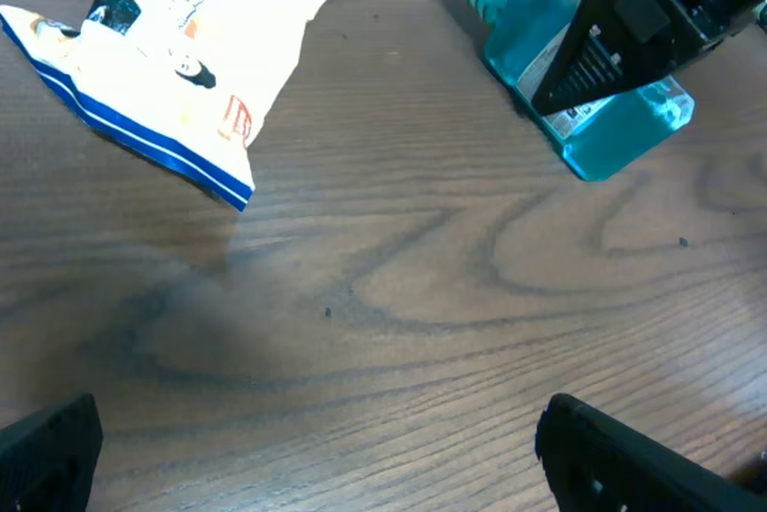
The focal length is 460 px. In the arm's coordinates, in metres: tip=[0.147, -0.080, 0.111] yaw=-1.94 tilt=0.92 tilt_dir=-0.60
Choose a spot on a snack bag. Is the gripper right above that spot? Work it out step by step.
Snack bag: pixel (169, 70)
Going straight down, the gripper lands at: (234, 446)
Gap right in the picture ≈ -0.047 m
Gap up in the picture ≈ 0.138 m
Picture right, in the arm's axes = (cos(yaw), sin(yaw)) = (cos(-1.94), sin(-1.94)) = (-0.361, -0.933)
Picture up, in the arm's axes = (-sin(yaw), cos(yaw)) = (0.933, -0.361)
Move = gap right × picture right + gap up × picture up = -0.047 × (-0.361, -0.933) + 0.138 × (0.933, -0.361) = (0.146, -0.006) m
Goal = tip + move = (0.147, -0.080) + (0.146, -0.006) = (0.293, -0.086) m
Distance to move = √(0.146² + (-0.006)²) = 0.146 m
Lined up (within 0.02 m)? 0.146 ≥ 0.02, so no
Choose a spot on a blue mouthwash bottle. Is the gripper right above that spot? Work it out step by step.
Blue mouthwash bottle: pixel (602, 132)
Going straight down, the gripper lands at: (234, 446)
Gap right in the picture ≈ 0.227 m
Gap up in the picture ≈ 0.199 m
Picture right, in the arm's axes = (cos(yaw), sin(yaw)) = (cos(-1.94), sin(-1.94)) = (-0.361, -0.933)
Picture up, in the arm's axes = (-sin(yaw), cos(yaw)) = (0.933, -0.361)
Move = gap right × picture right + gap up × picture up = 0.227 × (-0.361, -0.933) + 0.199 × (0.933, -0.361) = (0.104, -0.284) m
Goal = tip + move = (0.147, -0.080) + (0.104, -0.284) = (0.251, -0.364) m
Distance to move = √(0.104² + (-0.284)²) = 0.302 m
Lined up (within 0.02 m)? 0.302 ≥ 0.02, so no
